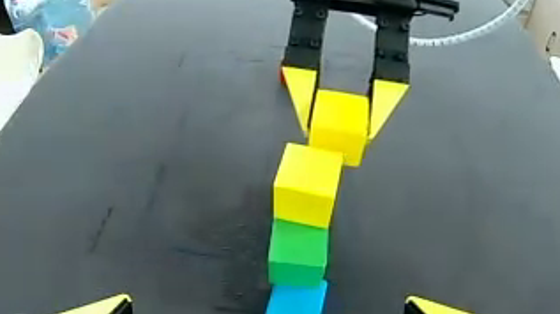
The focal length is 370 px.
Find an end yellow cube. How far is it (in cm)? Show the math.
Position in the image: (306, 184)
Edges: (297, 223), (314, 149)
Span in pixels = √((314 - 297)² + (223 - 149)²) = 76 px
True span ≈ 4.0 cm
Depth = focal length · true span / span in pixels = 370 · 4.0 / 76 = 19.5 cm
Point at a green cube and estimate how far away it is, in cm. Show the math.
Position in the image: (297, 247)
Edges: (269, 251), (327, 256)
Span in pixels = √((327 - 269)² + (256 - 251)²) = 58 px
True span ≈ 3.0 cm
Depth = focal length · true span / span in pixels = 370 · 3.0 / 58 = 19.1 cm
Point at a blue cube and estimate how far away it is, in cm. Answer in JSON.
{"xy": [294, 309], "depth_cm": 19.6}
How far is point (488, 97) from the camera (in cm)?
36.6
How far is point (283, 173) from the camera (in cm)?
18.6
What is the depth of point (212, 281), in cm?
24.1
